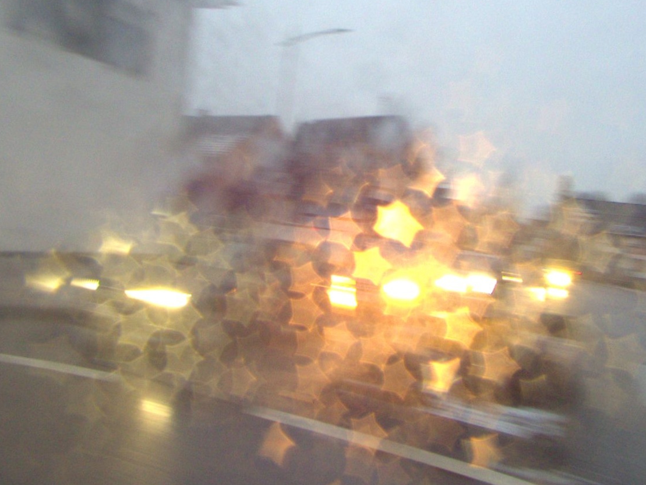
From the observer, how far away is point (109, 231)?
49.4 feet

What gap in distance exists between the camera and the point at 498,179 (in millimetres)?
37800

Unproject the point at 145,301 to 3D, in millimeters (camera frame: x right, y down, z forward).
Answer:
(-1910, 604, 6225)

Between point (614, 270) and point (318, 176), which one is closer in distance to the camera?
point (318, 176)

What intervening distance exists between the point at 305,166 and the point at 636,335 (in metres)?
23.5

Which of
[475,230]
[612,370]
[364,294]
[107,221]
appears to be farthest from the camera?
[475,230]

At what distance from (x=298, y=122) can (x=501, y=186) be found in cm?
3126

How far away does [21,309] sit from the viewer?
7.89m

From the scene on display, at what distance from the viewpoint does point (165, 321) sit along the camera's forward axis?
620 cm

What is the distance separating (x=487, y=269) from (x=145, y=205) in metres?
10.8

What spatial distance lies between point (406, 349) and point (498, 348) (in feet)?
3.59

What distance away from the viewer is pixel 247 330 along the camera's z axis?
7130mm

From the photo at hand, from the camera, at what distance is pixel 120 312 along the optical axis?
6.23 meters

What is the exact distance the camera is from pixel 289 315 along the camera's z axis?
7.79 m

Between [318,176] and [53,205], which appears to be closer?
[53,205]

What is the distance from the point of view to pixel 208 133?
43.3 meters

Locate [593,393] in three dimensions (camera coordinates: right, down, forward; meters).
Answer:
(3.42, 1.84, 7.19)

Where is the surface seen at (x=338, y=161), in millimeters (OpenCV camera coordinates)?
(939, -4683, 34663)

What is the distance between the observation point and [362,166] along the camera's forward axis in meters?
33.1

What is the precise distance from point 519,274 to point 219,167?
28829 mm

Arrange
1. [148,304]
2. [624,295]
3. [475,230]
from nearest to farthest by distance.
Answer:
1. [148,304]
2. [624,295]
3. [475,230]

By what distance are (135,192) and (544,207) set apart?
10491 millimetres
